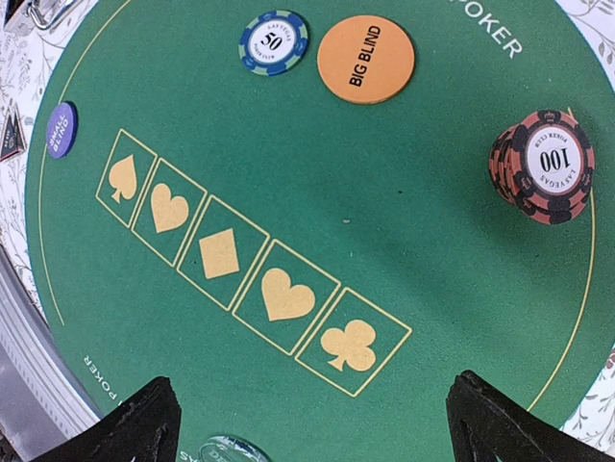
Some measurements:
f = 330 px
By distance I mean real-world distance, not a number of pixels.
How far is the point at (131, 342) located from the point at (556, 238)?
Approximately 0.287 m.
camera to the point at (252, 288) distance pls
Approximately 0.181 m.
The point at (315, 434) to the point at (231, 267), how far?
Approximately 0.122 m.
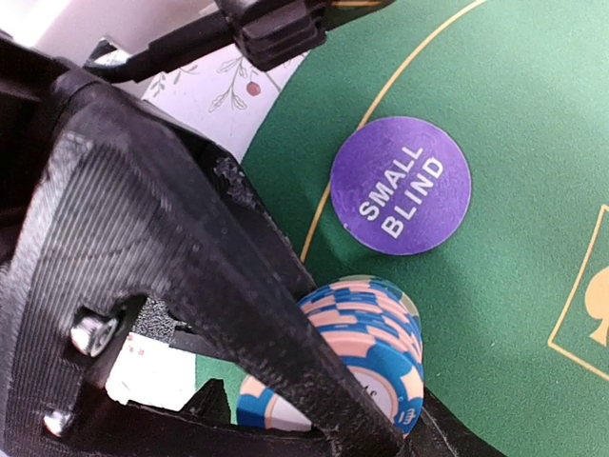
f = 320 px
How far is the point at (430, 290) located from the point at (428, 179)?
Approximately 0.036 m.
camera to the point at (197, 29) distance pls
Approximately 0.070 m.
The point at (229, 63) to the point at (197, 29), how far?
Approximately 0.067 m.
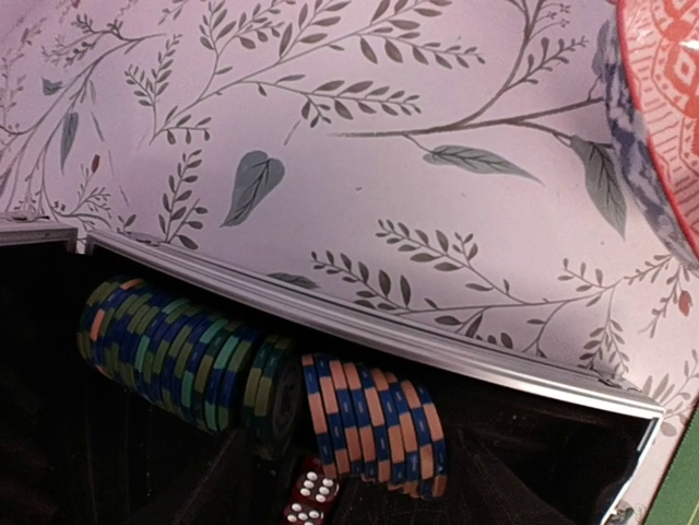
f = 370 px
How far is the point at (141, 505) located from the point at (271, 246)?
Approximately 0.152 m.
camera to the point at (423, 138) distance pls
Approximately 0.121 m.
The point at (549, 466) to the point at (228, 147), how far?
Approximately 0.176 m.
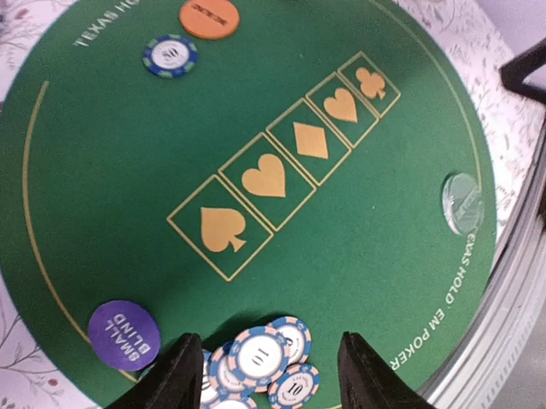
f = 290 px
How far is the point at (441, 123) located from the point at (47, 217)?
Approximately 0.350 m.
camera to the point at (125, 50) distance pls
Approximately 0.181 m.
The point at (345, 297) to the point at (133, 351), how far?
Approximately 0.148 m.
